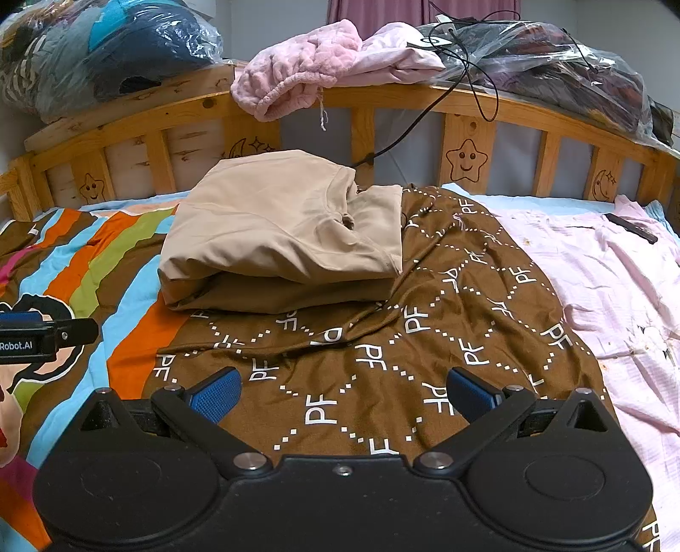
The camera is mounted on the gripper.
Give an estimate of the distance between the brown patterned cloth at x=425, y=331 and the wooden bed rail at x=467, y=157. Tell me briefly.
It comes to 19.1 inches.
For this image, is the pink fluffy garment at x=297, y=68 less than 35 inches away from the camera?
Yes
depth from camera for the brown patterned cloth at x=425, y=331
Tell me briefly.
Somewhere near 12.1 inches.
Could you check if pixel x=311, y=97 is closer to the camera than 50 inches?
Yes
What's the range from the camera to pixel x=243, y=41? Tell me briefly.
Depth: 86.5 inches.
